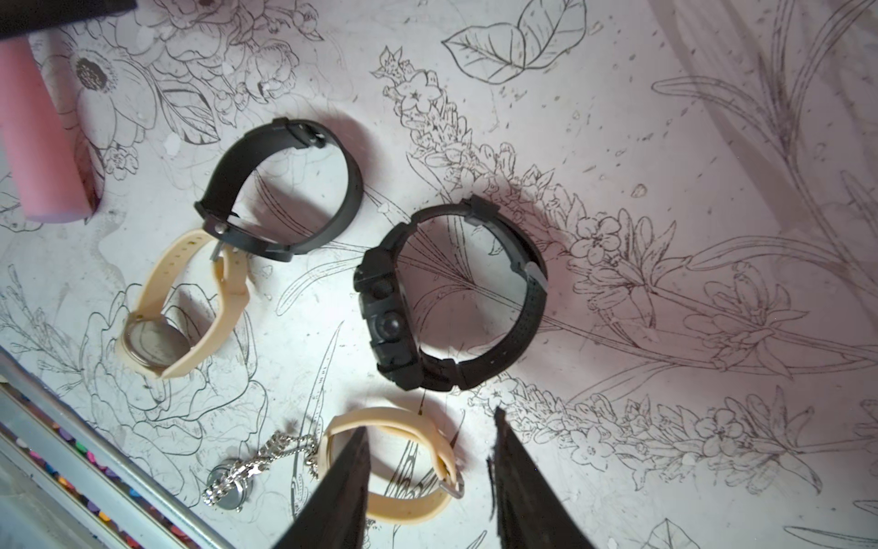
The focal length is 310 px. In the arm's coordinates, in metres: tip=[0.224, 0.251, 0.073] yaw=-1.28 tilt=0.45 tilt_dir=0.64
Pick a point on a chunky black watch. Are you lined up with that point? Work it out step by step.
Chunky black watch: at (407, 364)
Spot straight below the gripper: (445, 399)
Error right in the image ≈ -0.014 m
Error up in the image ≈ 0.016 m
Image right, in the arm's axes = (cos(yaw), sin(yaw)) = (cos(-1.28), sin(-1.28)) = (0.287, -0.958)
Image up, in the arm's axes = (-sin(yaw), cos(yaw)) = (0.958, 0.287)
Move = error right · image right + error up · image up = -0.014 · (0.287, -0.958) + 0.016 · (0.958, 0.287) = (0.011, 0.018) m
Goal = tip + move = (0.224, 0.251) + (0.011, 0.018) = (0.235, 0.269) m
Length of the move = √(0.011² + 0.018²) = 0.021 m
Lined up (within 0.02 m)? 0.021 ≥ 0.02, so no
